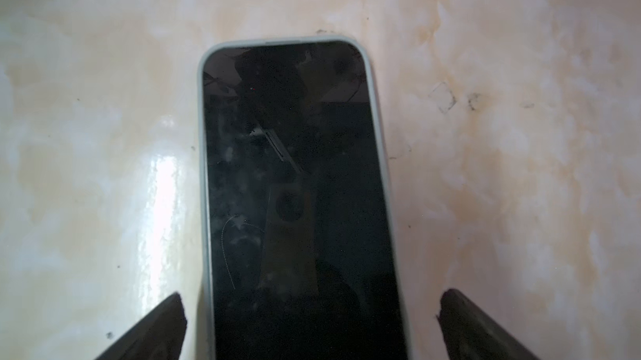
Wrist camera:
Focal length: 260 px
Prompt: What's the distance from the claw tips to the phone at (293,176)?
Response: 4.6 centimeters

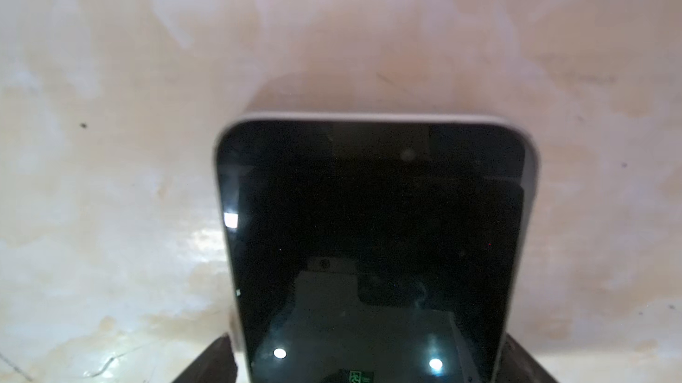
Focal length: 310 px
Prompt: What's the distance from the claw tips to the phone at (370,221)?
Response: 4.6 centimeters

